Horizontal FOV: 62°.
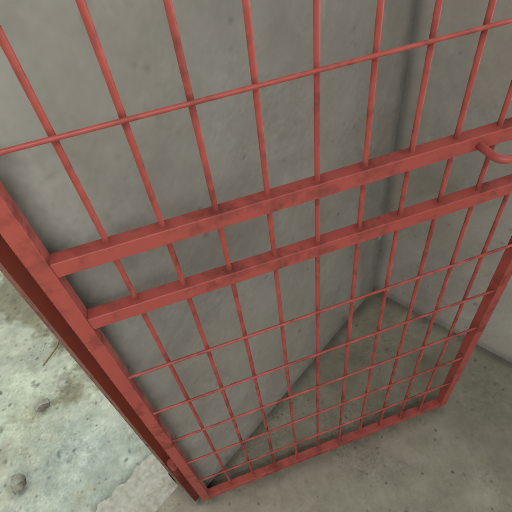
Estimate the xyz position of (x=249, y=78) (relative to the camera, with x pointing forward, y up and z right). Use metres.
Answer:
(0.712, 0.299, -0.011)

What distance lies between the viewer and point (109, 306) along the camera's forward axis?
627 mm

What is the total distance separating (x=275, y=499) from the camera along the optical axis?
52.20 inches

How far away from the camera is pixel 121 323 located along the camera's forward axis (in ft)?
2.42

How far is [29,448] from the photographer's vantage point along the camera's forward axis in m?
1.52

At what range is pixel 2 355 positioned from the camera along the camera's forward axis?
1.81 m

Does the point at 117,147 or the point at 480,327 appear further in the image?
the point at 480,327

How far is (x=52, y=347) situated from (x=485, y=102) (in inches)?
71.22

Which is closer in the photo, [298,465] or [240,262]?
[240,262]

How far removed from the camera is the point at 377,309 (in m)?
1.77

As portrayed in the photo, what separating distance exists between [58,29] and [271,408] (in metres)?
1.35

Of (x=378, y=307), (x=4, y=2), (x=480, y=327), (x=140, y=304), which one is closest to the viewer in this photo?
(x=4, y=2)

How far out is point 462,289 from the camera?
1.49 metres

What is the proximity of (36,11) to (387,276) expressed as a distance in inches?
26.40

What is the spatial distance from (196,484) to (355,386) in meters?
0.66

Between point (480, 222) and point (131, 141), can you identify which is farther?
point (480, 222)

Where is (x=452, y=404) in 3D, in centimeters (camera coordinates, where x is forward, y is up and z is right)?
(146.7, -51.6, 68.2)

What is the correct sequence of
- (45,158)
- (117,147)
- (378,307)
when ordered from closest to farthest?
(45,158) → (117,147) → (378,307)

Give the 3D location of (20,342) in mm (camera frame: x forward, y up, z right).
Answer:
(1849, -379, -1031)

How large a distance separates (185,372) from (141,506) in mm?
678

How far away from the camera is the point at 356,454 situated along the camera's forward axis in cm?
139.0

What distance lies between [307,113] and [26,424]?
151.6 centimetres

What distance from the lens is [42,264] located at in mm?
522
